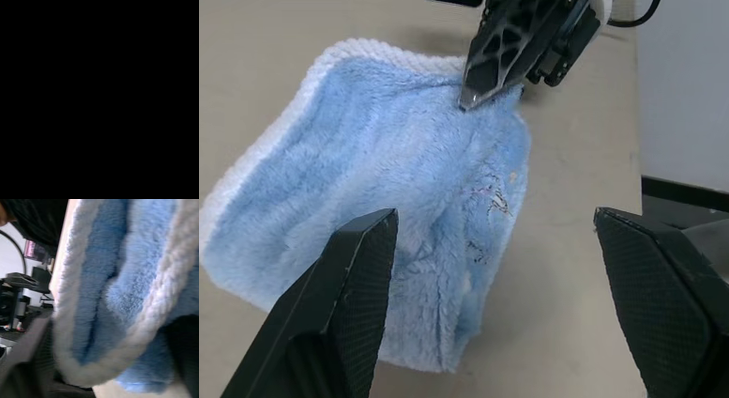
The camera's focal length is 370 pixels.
For the towel @ (373, 143) versus the surface at (507, 337), closer to the camera is the surface at (507, 337).
Seen from the camera, the surface at (597, 85) lies at a depth of 11in.
Looking at the surface at (688, 290) and the surface at (534, 394), the one further back is the surface at (534, 394).
In camera coordinates, the surface at (567, 236) has a depth of 7in.
